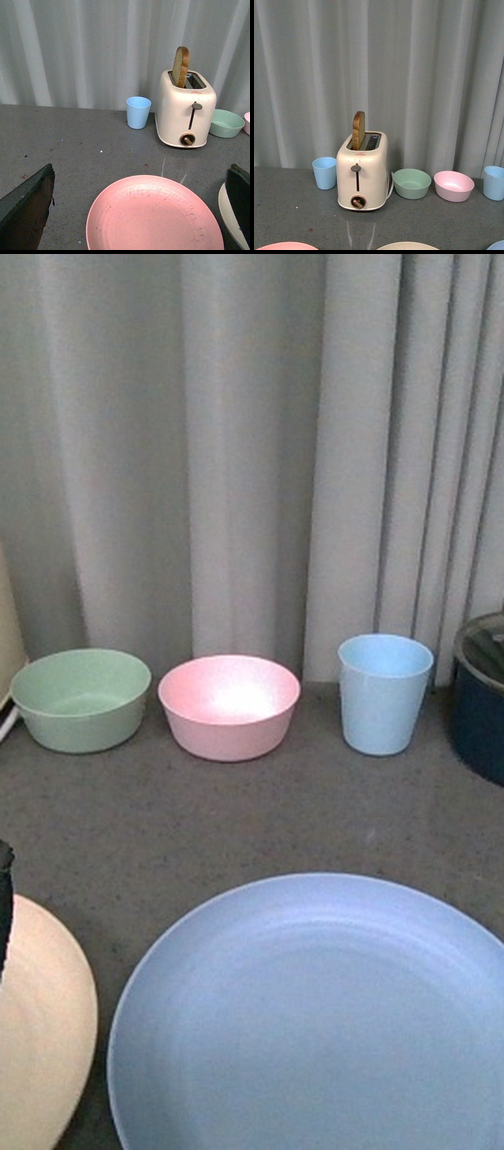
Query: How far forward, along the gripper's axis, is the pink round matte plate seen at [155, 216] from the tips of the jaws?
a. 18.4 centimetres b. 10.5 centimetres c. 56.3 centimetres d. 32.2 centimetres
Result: a
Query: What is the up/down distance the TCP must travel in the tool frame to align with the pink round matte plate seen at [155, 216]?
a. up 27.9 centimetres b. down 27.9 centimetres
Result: b
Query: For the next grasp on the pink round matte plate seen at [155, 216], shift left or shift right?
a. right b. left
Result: a
